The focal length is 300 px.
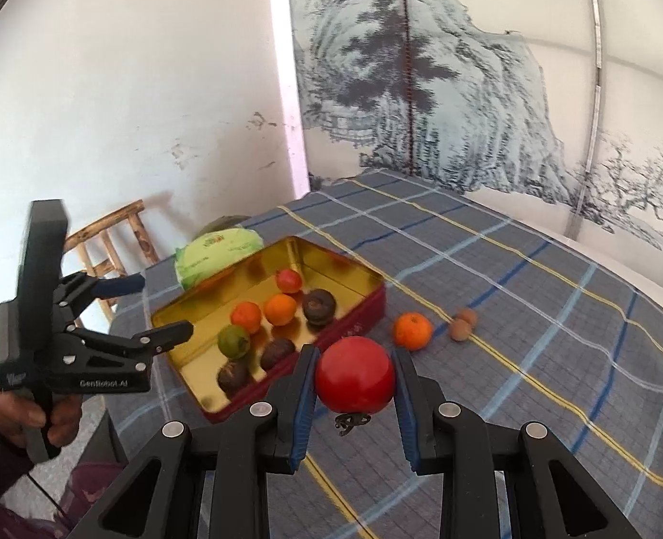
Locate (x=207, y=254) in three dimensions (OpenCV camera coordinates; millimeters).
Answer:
(-176, -21, 394)

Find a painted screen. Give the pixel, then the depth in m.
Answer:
[448,95], 0.624 m

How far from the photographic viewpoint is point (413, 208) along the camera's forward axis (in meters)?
0.592

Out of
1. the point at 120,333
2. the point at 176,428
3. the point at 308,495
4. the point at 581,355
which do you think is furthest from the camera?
the point at 120,333

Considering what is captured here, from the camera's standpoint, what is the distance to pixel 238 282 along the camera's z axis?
0.392m

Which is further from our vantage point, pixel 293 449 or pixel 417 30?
pixel 417 30

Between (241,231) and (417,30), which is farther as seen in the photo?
(417,30)

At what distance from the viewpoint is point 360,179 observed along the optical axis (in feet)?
2.517

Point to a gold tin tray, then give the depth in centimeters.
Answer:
(352, 268), 36.5 centimeters

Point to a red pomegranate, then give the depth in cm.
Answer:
[354, 376], 10.3 cm

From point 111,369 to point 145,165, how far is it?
3.129 feet

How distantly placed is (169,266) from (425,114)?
28.47 inches

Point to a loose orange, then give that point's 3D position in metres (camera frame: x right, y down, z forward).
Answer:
[413, 331], at (0.082, 0.063, 0.286)

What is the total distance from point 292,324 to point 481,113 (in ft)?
2.164

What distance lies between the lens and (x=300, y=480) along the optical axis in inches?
7.74

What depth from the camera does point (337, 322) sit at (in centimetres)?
27.9

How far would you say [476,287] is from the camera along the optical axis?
372 mm

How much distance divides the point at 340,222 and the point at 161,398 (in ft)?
1.399

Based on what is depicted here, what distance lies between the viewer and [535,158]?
54.6cm

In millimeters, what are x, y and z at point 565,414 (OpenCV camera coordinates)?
(230, 144, 196)

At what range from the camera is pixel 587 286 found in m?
0.340
